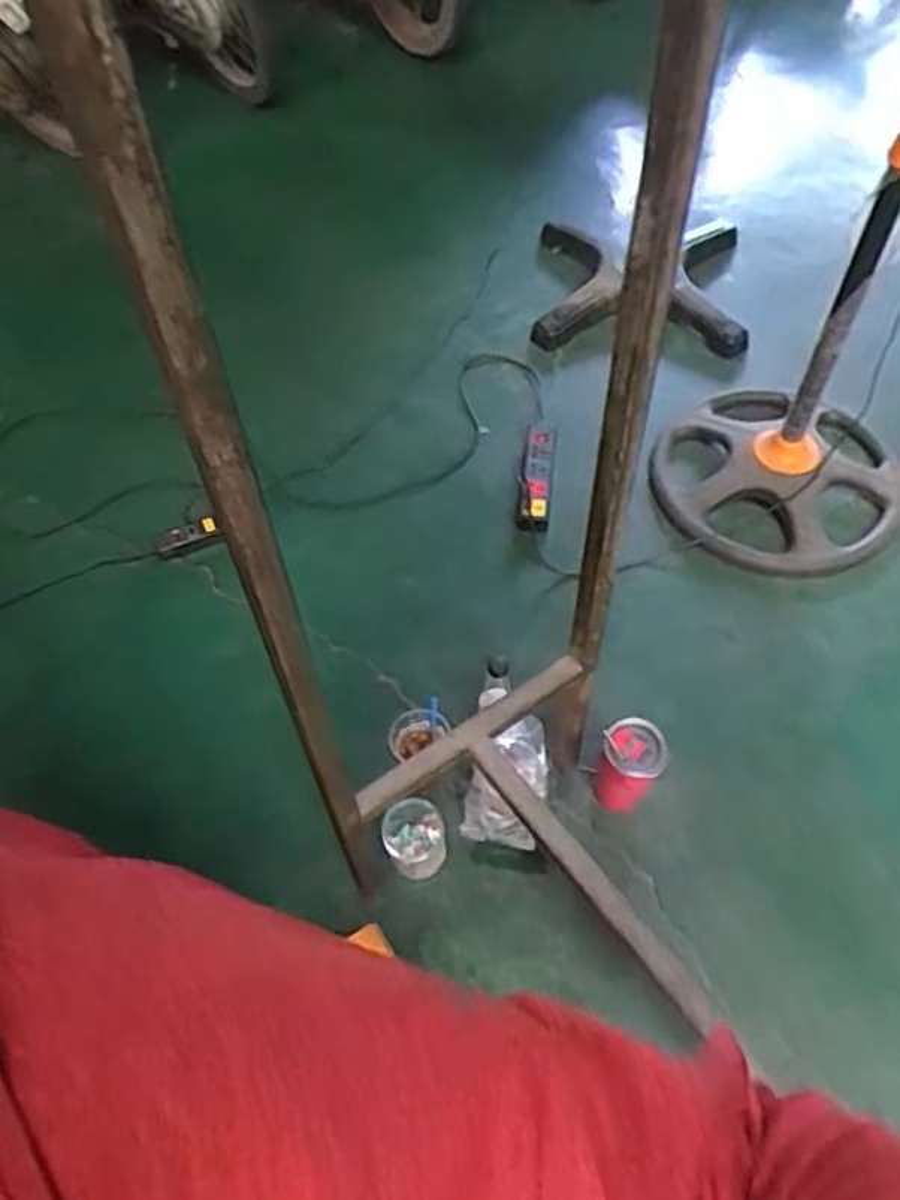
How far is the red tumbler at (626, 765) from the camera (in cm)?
133.2
